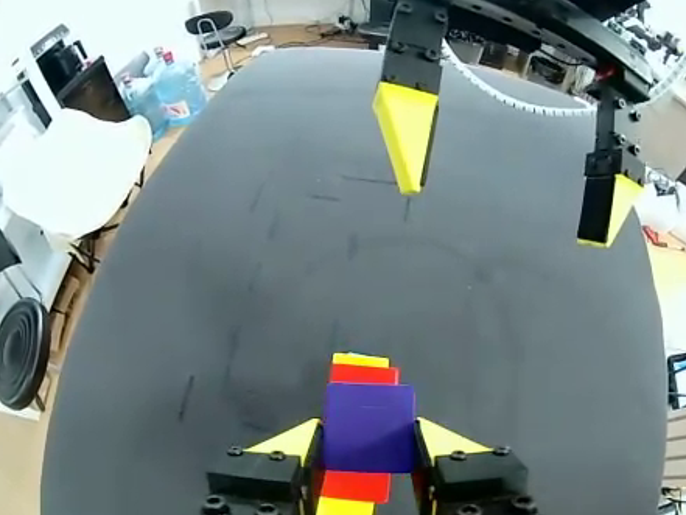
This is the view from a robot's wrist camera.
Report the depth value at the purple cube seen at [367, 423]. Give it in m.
0.10 metres
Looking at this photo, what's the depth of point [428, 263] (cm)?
30 centimetres
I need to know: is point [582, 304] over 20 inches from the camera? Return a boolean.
false
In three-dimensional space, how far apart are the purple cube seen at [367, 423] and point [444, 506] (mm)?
50 millimetres
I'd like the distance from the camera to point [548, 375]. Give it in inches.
9 inches
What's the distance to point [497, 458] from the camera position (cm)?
7 centimetres
